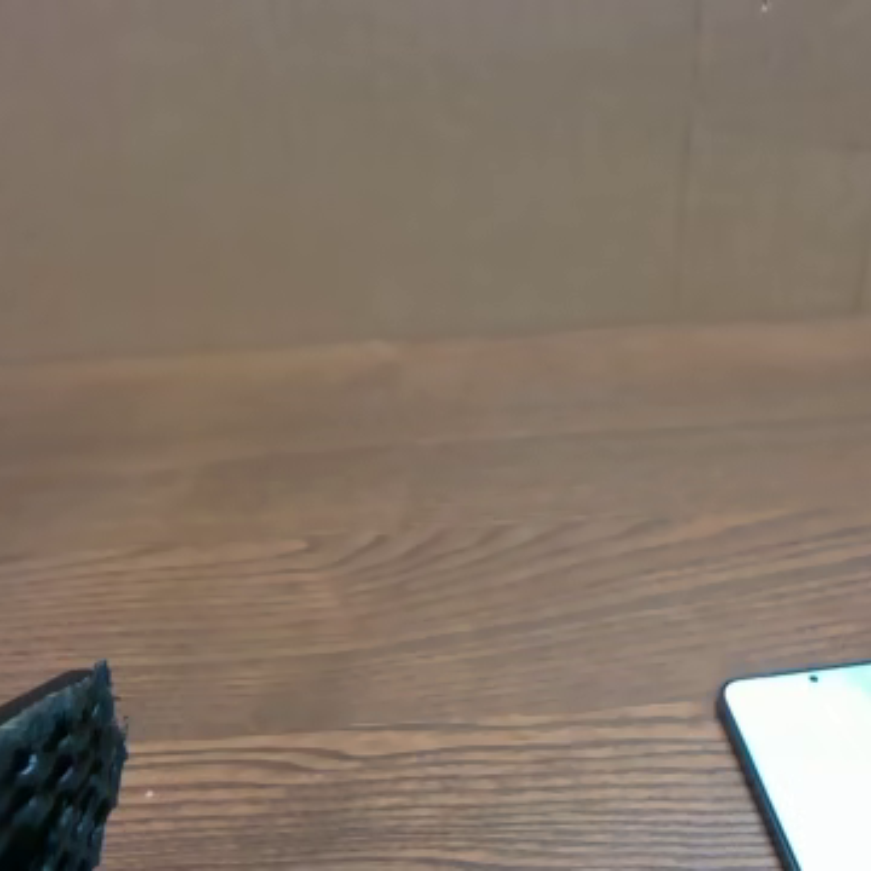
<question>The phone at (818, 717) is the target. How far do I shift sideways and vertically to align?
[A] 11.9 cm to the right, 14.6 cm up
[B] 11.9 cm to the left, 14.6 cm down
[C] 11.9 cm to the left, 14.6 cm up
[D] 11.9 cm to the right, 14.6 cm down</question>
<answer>D</answer>
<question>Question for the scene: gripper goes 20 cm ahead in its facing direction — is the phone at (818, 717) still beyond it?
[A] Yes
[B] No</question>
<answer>B</answer>
